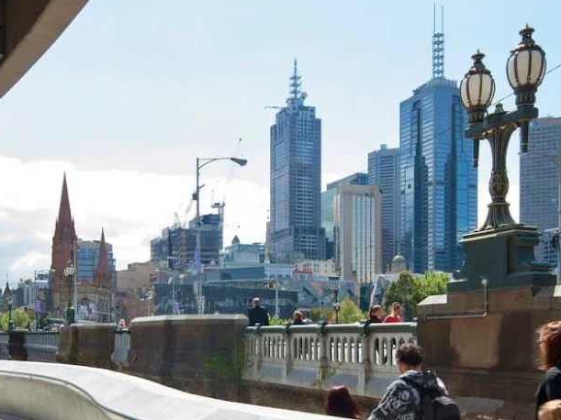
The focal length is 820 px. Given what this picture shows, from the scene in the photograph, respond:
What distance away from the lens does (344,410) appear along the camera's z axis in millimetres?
6859

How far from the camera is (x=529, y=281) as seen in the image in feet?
32.3

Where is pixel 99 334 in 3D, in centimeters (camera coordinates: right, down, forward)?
(-521, 357, 2316)

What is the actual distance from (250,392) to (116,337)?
22.6ft

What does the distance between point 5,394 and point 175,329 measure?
509cm

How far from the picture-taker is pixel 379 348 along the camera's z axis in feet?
45.6

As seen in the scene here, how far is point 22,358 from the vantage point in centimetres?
3474

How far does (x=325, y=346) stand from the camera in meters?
15.4

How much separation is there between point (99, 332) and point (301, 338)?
8.97 m

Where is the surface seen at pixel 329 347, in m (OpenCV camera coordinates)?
(0.86, 2.54, 15.30)

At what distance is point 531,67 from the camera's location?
1060 cm

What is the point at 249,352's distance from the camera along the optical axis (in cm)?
1818

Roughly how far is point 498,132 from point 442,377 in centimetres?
331

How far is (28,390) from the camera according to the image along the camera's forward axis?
14.2 metres

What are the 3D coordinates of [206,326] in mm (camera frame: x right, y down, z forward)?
(-1746, 2708, 18885)

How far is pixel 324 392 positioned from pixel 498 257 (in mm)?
6073

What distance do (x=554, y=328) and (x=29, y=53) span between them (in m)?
4.56

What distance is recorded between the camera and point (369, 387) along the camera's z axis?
13.8 metres
